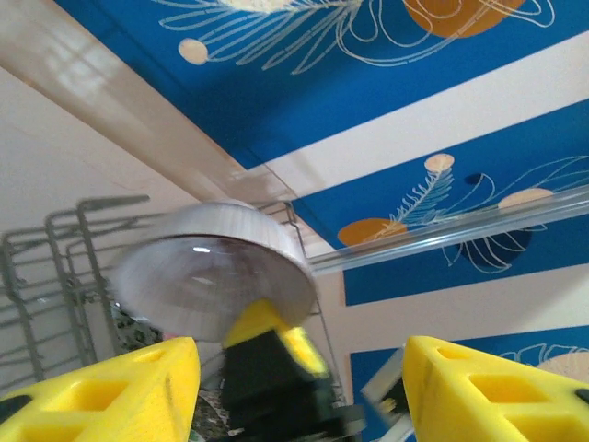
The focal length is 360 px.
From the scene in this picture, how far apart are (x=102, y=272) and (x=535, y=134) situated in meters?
0.692

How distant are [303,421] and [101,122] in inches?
21.09

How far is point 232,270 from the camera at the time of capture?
0.792 ft

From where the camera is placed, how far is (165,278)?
0.739 feet

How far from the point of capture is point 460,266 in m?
0.799

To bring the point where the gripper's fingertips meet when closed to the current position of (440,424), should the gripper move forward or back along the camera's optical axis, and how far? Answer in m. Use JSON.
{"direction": "back", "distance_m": 0.022}

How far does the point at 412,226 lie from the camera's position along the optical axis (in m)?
0.842

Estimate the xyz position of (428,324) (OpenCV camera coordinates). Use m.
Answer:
(0.289, 0.225, 0.780)

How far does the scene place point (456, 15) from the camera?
416mm

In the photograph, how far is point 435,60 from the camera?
46.8 cm

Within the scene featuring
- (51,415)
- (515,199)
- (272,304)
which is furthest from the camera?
(515,199)

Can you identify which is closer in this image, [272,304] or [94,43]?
[272,304]

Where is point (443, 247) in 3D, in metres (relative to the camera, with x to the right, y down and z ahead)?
(0.343, 0.062, 0.837)

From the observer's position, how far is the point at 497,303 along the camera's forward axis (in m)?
0.731

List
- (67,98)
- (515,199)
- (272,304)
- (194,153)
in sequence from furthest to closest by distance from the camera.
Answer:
(515,199) → (194,153) → (67,98) → (272,304)

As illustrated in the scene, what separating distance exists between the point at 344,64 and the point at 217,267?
35.1 cm

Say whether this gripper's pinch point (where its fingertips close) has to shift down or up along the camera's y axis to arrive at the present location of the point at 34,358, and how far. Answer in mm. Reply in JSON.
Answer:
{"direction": "down", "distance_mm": 116}

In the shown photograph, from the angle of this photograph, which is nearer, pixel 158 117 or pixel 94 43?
pixel 94 43

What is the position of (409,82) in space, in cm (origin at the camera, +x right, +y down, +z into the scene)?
(15.7, -19.1, 49.7)

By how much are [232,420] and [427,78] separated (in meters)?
0.474

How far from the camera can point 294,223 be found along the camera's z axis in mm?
821

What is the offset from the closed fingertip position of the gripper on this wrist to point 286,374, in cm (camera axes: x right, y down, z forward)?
(-0.6, 4.7, 9.9)

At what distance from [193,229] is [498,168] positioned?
655 millimetres

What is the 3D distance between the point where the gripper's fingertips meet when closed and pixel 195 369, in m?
0.028

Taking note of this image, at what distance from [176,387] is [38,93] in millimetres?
559

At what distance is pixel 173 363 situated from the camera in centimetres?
7.8

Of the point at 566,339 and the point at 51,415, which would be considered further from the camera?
the point at 566,339
